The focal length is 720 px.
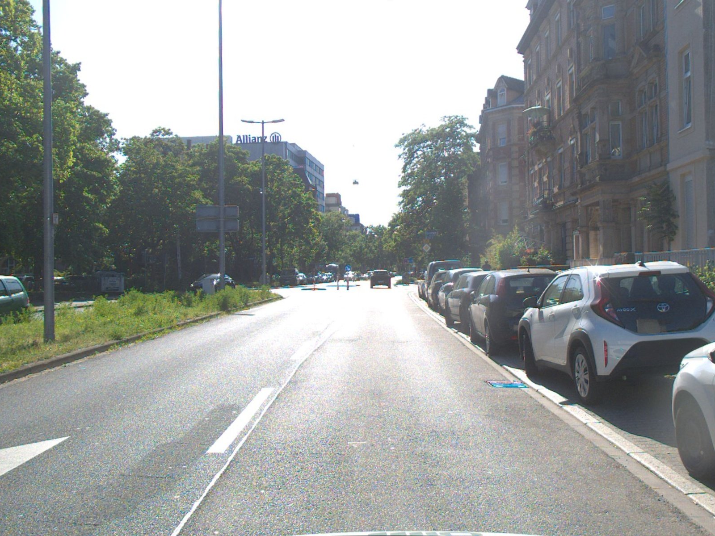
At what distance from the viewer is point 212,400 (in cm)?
874

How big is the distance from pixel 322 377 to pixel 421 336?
7.20 m

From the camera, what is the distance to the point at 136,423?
7286 mm

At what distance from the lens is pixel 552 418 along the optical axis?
303 inches

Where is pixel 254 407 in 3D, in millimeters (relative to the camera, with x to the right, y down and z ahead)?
(-1147, 1492, 8162)

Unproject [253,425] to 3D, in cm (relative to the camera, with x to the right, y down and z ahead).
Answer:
(-104, 150, 727)

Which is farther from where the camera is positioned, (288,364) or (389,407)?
(288,364)

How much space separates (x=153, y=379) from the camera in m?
10.2

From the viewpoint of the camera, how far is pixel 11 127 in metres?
35.6

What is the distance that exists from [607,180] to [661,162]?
10.7 ft

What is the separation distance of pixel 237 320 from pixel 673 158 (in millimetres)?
14701

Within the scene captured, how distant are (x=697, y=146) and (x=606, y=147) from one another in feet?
21.7

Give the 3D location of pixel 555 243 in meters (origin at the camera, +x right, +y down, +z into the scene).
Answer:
(11.29, -1.35, 40.70)

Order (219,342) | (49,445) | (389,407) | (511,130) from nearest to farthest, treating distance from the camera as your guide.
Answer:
(49,445)
(389,407)
(219,342)
(511,130)

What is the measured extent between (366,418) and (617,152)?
2347 cm

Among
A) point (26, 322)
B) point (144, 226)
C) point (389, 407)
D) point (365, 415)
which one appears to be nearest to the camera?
point (365, 415)

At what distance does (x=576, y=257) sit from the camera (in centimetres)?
3457

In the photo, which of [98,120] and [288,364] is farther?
[98,120]

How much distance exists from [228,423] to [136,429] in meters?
0.88

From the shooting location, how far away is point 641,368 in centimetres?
770

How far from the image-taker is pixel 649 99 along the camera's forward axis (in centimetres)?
2526

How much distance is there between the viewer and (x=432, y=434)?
6.81 metres

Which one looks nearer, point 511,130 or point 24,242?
point 24,242
